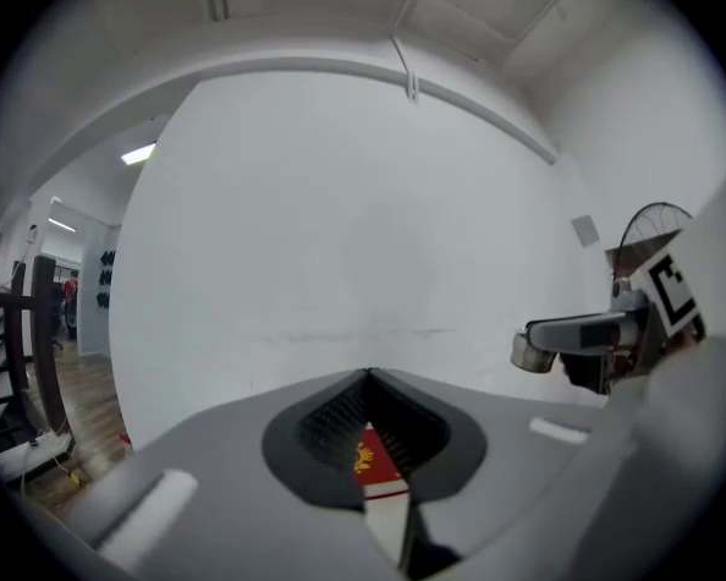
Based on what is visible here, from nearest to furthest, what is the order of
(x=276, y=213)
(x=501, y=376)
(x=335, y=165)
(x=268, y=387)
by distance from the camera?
(x=268, y=387)
(x=276, y=213)
(x=335, y=165)
(x=501, y=376)

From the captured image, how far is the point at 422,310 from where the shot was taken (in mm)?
474

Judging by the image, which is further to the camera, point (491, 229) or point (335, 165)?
point (491, 229)

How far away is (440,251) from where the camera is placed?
1.656 ft

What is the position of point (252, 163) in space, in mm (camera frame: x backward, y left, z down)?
(-410, 315, -361)

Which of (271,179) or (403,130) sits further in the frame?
(403,130)

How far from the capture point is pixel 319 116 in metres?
0.468

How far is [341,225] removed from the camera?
44.8cm

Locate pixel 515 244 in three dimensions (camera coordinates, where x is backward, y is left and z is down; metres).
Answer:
(-0.594, -0.599, -0.177)

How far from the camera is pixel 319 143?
458mm

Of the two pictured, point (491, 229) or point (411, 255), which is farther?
point (491, 229)

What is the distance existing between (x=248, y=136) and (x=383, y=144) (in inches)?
17.18

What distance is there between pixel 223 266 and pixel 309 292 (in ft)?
0.742

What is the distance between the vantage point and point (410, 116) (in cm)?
55.1

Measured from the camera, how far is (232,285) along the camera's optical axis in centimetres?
37.9

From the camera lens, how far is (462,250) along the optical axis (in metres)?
0.525

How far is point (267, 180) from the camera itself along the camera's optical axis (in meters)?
0.416

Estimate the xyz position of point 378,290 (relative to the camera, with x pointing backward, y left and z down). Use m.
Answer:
(-0.452, -0.038, 0.000)

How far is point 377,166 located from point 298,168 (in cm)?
23.0

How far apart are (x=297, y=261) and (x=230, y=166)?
1.194ft

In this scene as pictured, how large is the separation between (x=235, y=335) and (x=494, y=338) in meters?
0.741

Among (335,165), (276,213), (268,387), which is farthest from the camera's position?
(335,165)

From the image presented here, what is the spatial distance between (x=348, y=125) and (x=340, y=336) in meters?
0.665
